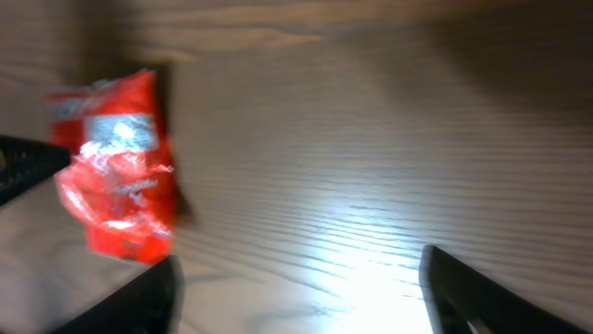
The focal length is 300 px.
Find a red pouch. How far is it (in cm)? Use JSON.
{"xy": [116, 184], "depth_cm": 24.4}
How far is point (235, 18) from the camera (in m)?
0.213
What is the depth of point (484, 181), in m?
0.164
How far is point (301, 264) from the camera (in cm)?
22.2
